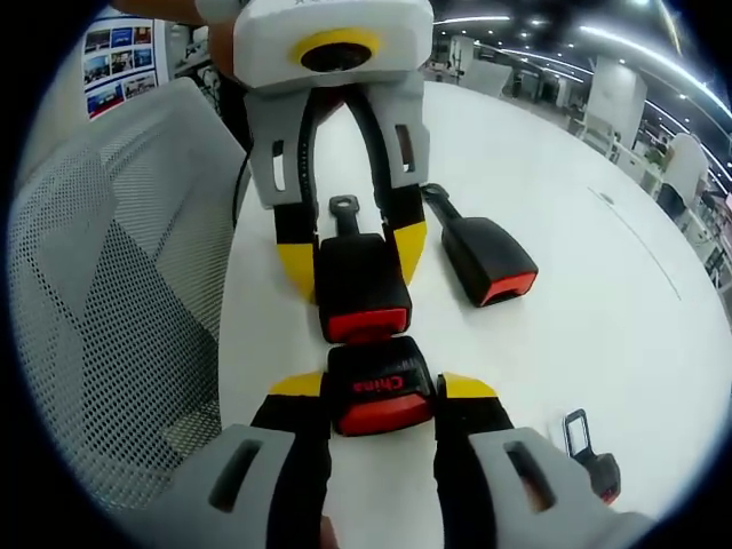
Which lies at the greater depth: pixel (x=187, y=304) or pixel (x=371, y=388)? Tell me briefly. Of pixel (x=187, y=304) and pixel (x=371, y=388), the one farther from the camera is pixel (x=187, y=304).
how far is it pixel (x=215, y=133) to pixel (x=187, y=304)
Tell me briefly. Between pixel (x=215, y=133) and pixel (x=187, y=304), the distance is 22.8 cm.
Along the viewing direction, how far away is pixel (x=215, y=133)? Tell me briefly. Pixel (x=215, y=133) sits 22.3 cm from the camera.
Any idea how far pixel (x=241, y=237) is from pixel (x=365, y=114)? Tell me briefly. Measured point to point, pixel (x=241, y=237) and pixel (x=365, y=114) are 16.6 cm apart.
